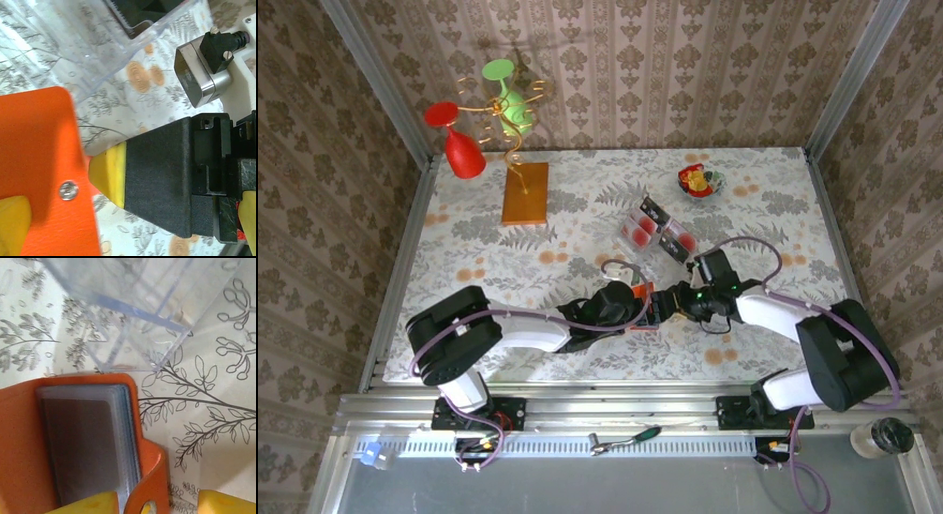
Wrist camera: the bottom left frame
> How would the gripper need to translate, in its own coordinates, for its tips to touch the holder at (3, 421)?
0.071m left / 0.019m up / 0.030m forward.
